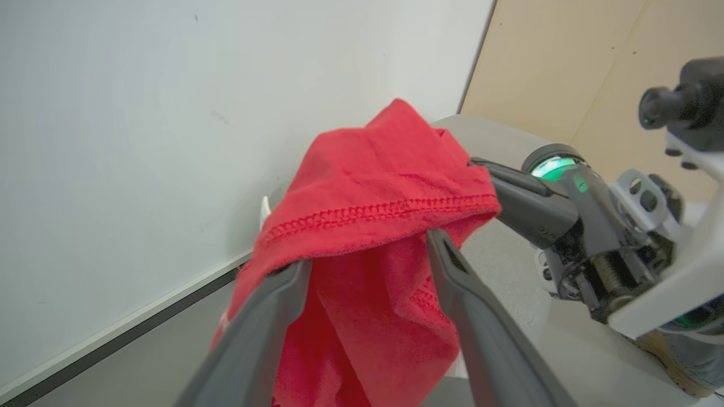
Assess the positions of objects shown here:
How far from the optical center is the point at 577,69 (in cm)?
106.1

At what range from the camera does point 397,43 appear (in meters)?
0.879

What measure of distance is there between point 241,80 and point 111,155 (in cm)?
25.9

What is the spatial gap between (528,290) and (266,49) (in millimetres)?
648

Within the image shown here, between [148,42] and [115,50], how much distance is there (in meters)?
0.046

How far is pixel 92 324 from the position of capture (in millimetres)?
494

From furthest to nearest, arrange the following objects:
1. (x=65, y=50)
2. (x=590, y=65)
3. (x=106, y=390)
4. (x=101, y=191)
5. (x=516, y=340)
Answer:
(x=590, y=65), (x=106, y=390), (x=101, y=191), (x=65, y=50), (x=516, y=340)

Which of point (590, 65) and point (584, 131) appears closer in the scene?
point (590, 65)

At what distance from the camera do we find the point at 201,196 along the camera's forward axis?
1.870 feet

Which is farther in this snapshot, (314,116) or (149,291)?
(314,116)

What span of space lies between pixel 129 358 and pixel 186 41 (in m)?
0.632

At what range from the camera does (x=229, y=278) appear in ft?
2.374

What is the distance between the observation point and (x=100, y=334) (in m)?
0.509

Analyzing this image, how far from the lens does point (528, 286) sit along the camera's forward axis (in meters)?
0.434

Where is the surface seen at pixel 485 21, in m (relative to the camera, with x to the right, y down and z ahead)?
(0.615, -0.973, 1.347)

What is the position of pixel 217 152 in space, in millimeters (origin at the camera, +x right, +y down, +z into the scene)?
(-293, -129, 557)

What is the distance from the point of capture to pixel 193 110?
1.588ft

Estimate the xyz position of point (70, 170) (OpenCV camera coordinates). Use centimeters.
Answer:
(-42.2, -6.6, 38.0)

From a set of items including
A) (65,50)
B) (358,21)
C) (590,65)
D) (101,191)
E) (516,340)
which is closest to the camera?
(516,340)

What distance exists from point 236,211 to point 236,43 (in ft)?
1.159

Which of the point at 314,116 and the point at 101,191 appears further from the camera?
the point at 314,116

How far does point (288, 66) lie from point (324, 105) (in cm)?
15.6

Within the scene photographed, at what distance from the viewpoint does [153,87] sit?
0.421 meters
